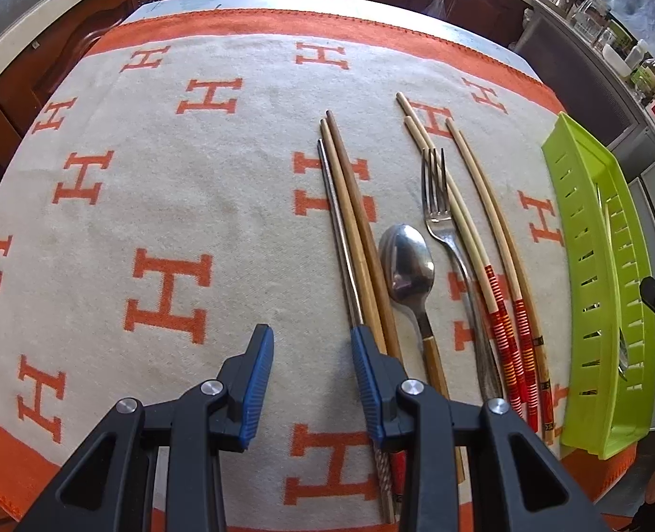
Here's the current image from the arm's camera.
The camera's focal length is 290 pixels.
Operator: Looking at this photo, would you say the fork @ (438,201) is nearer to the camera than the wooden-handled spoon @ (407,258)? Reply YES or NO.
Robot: NO
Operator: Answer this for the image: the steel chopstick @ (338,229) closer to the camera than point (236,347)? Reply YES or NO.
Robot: NO
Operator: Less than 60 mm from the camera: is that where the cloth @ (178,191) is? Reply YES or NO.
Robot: NO
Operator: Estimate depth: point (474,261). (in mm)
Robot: 159 mm
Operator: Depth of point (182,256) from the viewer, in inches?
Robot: 5.4 in
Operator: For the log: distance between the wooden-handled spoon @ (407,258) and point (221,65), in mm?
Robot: 214 mm
